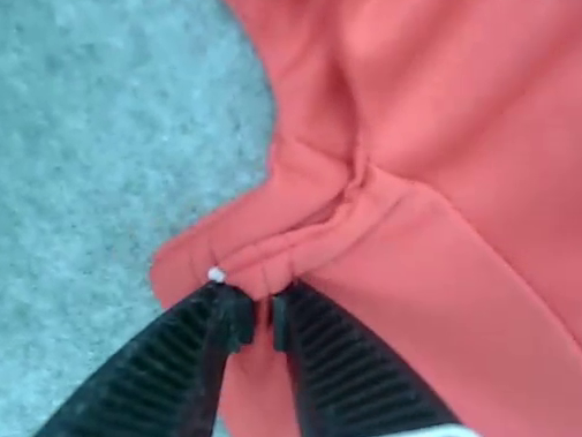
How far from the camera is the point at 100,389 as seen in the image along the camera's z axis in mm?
91

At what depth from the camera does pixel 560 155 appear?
0.106m

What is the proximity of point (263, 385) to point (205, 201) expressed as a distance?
5.4cm

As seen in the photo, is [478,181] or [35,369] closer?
[478,181]

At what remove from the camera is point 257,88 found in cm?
10.3

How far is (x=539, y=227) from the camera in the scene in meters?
0.114

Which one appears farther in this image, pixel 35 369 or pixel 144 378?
pixel 35 369

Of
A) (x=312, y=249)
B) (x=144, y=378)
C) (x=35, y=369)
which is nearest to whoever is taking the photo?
(x=144, y=378)

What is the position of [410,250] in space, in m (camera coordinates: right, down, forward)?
(0.027, 0.007, 0.118)

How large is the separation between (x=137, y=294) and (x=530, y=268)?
3.61 inches

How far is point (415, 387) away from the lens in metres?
0.093

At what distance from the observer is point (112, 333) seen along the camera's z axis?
0.131 meters

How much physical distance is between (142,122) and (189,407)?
56 mm

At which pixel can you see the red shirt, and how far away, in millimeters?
(475, 121), 105 millimeters

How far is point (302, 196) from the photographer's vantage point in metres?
0.110

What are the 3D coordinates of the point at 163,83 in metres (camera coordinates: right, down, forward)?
(-0.025, -0.026, 0.102)

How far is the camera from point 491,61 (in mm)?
99

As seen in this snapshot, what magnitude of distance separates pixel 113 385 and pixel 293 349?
0.117 ft
